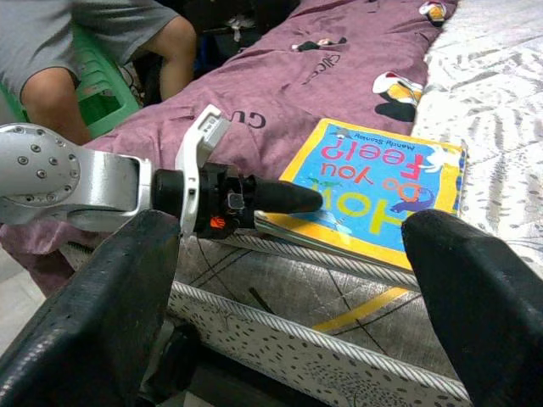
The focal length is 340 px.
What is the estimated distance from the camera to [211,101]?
483mm

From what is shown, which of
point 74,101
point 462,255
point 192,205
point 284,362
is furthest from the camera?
point 74,101

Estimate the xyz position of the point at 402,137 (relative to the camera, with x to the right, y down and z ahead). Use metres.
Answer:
(0.153, -0.072, 0.401)

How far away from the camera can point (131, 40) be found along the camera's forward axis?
1011mm

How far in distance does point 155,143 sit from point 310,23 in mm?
765

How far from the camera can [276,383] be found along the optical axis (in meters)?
0.431

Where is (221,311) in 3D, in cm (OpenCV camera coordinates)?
(-5.2, 11.8, 36.6)

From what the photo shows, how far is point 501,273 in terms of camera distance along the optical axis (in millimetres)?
64

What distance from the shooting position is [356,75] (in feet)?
1.861

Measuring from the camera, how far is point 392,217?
1.032 feet

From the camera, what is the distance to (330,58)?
2.109ft

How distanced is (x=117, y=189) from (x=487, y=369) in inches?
9.22

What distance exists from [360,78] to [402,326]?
1.368 feet

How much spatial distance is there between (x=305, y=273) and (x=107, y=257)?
245 mm

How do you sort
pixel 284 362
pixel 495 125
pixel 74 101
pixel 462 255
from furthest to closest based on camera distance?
pixel 74 101 > pixel 495 125 > pixel 284 362 > pixel 462 255

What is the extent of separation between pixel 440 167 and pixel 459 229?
0.315 m

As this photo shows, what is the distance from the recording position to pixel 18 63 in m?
0.790

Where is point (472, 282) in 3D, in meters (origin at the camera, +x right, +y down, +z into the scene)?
(0.040, 0.017, 0.069)

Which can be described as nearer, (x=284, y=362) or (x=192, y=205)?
(x=192, y=205)

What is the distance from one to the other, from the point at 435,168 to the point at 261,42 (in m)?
0.688

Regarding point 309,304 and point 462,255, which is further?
point 309,304

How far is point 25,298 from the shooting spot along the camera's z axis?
3.038ft

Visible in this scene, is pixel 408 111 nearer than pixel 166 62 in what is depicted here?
Yes
